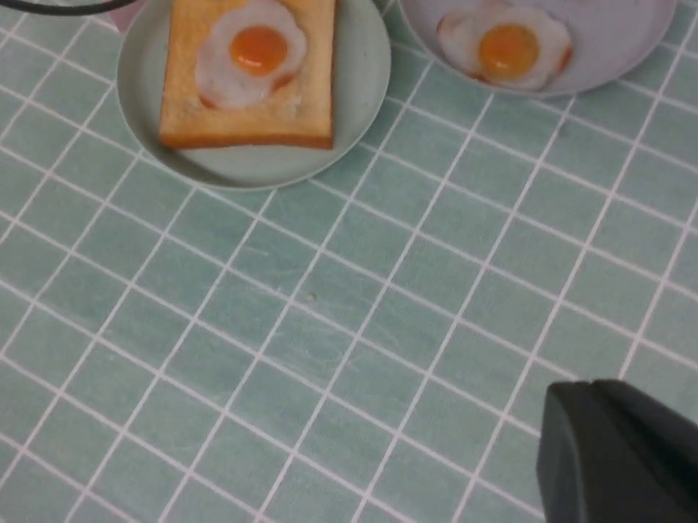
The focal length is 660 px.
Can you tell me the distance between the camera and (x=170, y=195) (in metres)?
0.448

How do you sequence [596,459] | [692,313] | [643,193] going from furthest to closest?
[643,193] > [692,313] > [596,459]

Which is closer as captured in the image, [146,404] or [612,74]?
[146,404]

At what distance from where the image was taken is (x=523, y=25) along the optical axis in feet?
1.525

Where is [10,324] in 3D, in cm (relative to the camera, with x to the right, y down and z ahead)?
(-22.1, 4.1, 42.4)

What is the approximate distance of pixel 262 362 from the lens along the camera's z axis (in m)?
0.406

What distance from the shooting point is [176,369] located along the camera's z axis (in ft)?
1.338

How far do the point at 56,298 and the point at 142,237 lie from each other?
68mm

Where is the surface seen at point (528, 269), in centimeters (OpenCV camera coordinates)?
(11.2, 0.5, 41.6)

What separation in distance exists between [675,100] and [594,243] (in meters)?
0.118

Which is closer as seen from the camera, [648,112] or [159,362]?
[159,362]

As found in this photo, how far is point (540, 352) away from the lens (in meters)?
0.398

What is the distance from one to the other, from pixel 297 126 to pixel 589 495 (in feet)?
1.232

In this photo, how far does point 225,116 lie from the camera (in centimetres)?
44.3

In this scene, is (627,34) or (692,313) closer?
(692,313)

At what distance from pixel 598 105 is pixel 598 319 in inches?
5.83

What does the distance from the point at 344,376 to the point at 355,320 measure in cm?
3.6

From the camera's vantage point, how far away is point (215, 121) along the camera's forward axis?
1.451 ft

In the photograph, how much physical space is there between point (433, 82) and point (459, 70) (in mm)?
19

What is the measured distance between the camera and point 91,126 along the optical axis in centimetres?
47.0

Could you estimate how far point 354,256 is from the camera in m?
0.425

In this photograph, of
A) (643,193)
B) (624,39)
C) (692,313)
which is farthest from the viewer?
(624,39)

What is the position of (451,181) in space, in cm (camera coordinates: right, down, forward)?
(6.8, -5.3, 43.9)
